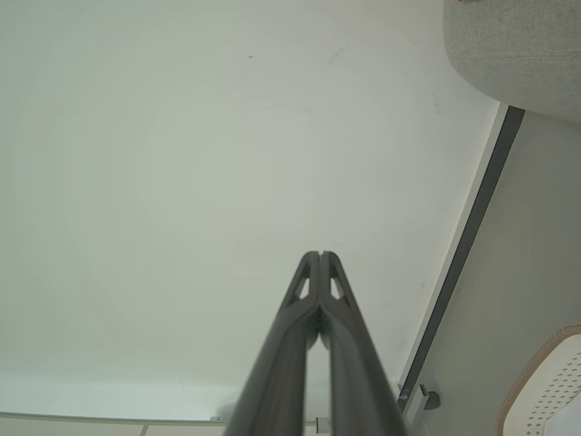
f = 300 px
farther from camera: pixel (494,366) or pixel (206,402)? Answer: pixel (206,402)
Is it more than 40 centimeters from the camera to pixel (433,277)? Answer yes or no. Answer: yes
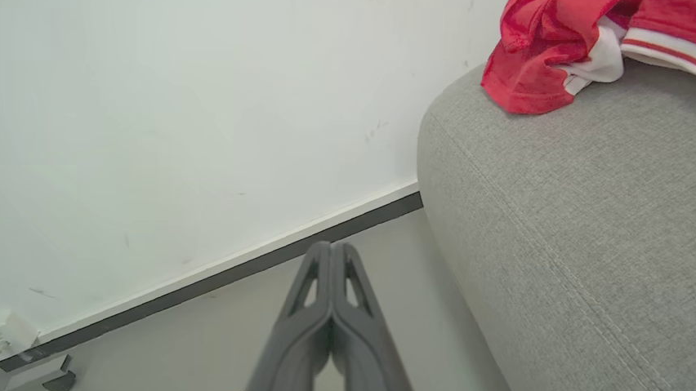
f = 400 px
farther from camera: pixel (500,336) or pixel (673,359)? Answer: pixel (500,336)
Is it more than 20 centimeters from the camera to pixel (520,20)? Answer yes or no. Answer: yes
